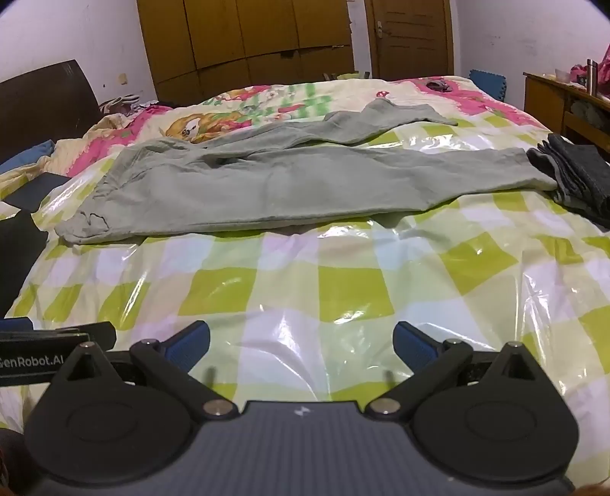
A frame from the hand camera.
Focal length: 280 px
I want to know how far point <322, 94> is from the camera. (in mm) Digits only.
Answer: 874
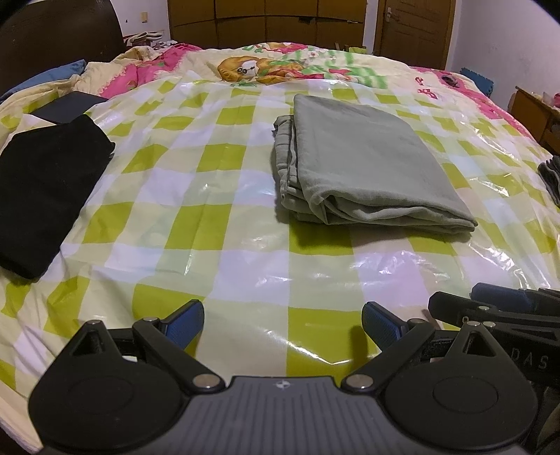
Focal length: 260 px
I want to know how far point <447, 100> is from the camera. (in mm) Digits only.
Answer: 557
